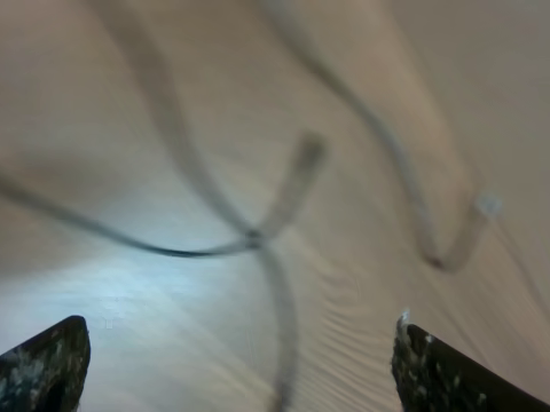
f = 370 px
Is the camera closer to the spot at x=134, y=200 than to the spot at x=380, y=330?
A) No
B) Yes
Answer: B
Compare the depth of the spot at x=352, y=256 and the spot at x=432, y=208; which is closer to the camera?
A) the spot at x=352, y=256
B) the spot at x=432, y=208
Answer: A
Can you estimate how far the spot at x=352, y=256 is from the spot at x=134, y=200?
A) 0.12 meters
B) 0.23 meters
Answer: B
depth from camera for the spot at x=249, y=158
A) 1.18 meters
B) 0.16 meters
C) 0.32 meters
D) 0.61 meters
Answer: C
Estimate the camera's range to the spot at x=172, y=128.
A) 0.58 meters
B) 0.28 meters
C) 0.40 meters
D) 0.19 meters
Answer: B
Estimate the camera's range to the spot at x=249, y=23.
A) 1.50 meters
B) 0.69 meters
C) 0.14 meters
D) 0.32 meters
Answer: D
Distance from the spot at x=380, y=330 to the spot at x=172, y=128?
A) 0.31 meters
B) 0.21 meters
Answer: A
